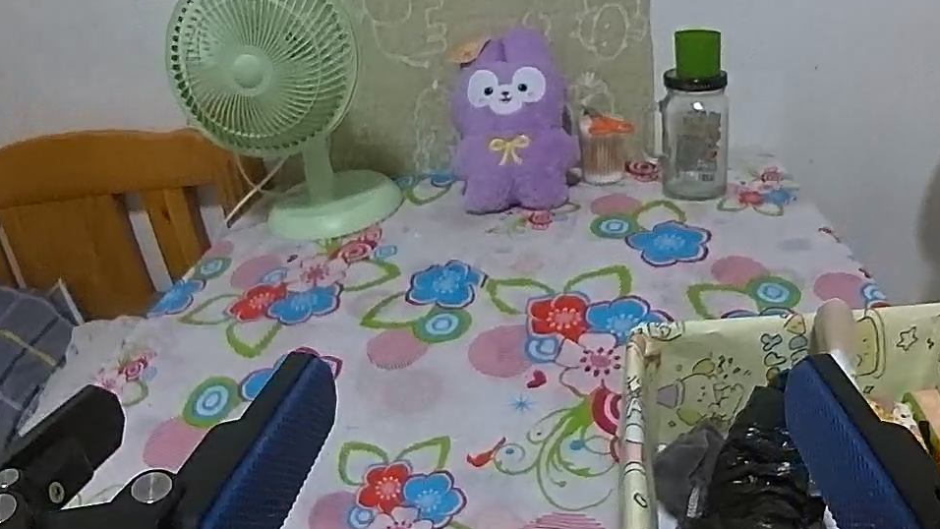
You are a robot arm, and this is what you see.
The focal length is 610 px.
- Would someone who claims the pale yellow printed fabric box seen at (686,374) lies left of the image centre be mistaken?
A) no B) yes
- B
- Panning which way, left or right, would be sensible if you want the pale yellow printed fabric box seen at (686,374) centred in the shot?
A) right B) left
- A
